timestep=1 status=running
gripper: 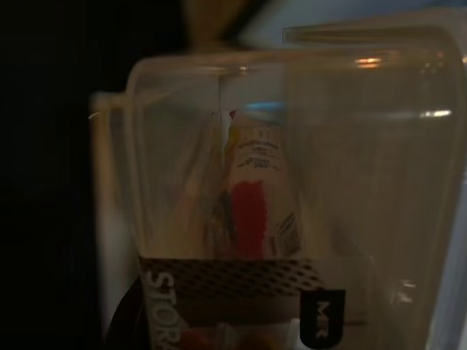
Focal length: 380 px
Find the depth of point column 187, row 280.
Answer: about 6.0 centimetres
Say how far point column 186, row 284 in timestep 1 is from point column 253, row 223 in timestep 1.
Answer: about 1.4 centimetres
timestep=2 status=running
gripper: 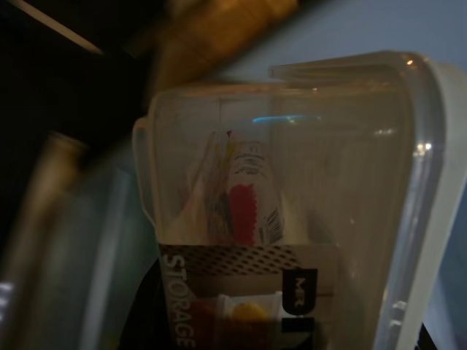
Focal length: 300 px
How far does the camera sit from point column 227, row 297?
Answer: about 6.0 centimetres
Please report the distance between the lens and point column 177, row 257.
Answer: about 6.0 centimetres
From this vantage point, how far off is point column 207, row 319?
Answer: about 6.1 centimetres
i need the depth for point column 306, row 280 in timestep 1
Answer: about 5.8 centimetres
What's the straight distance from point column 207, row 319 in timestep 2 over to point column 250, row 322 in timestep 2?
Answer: about 0.9 centimetres
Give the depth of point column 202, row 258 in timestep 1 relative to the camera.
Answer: about 6.1 centimetres
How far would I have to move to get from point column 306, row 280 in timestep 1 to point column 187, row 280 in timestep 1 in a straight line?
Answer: about 1.8 centimetres
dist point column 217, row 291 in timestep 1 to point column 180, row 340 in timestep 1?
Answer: about 1.1 centimetres
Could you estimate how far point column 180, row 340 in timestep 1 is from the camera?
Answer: about 6.2 centimetres
